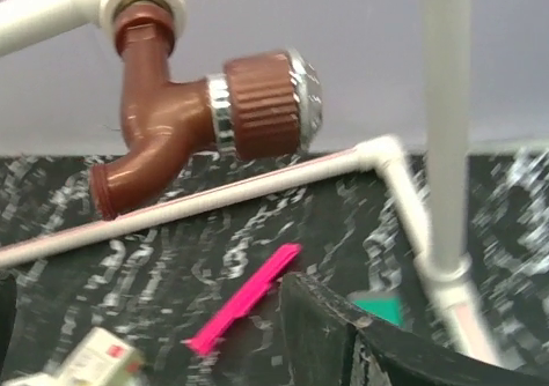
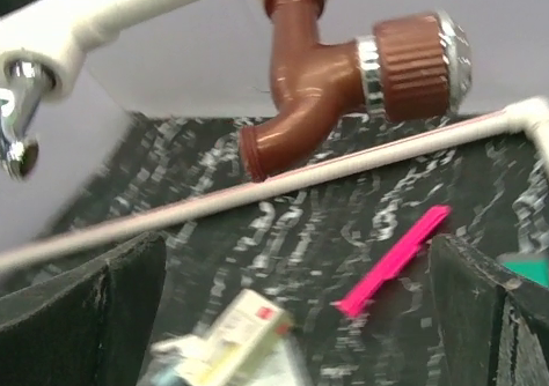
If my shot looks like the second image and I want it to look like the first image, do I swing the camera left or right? right
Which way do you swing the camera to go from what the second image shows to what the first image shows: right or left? right
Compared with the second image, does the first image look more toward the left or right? right
